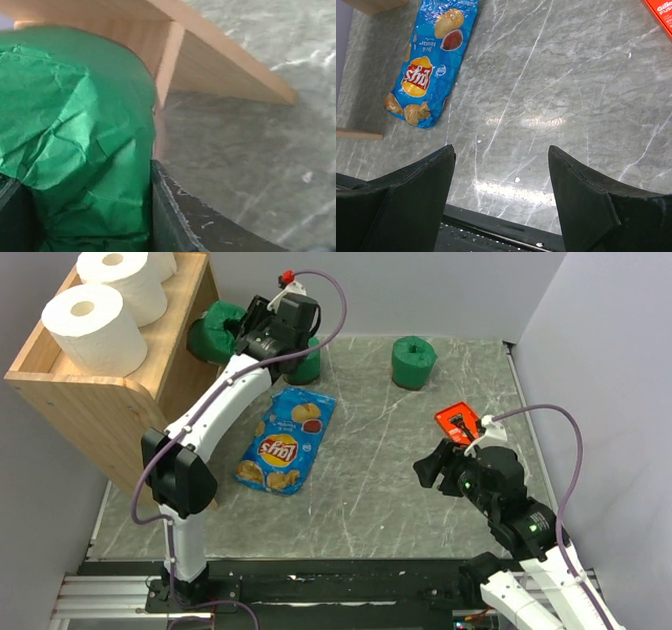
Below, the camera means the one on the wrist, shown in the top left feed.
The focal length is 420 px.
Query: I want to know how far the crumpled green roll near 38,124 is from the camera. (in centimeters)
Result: It's roughly 11.3 cm from the lens.
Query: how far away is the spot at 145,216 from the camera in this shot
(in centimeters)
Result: 12.6 cm.
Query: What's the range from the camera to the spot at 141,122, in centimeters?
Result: Looks like 12.7 cm.
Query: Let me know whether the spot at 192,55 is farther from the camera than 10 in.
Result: yes
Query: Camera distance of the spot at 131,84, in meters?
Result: I'd estimate 0.132 m.
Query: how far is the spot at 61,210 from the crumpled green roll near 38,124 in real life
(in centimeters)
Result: approx 2.6 cm
